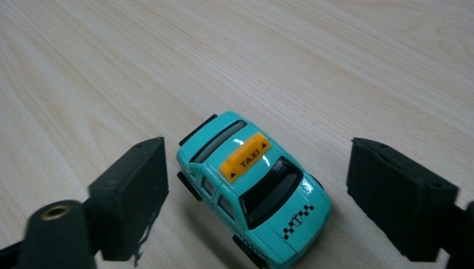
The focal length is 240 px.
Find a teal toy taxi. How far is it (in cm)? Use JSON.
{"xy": [240, 175], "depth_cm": 9.3}
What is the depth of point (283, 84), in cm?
14.4
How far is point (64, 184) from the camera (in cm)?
12.1
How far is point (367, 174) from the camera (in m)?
0.081
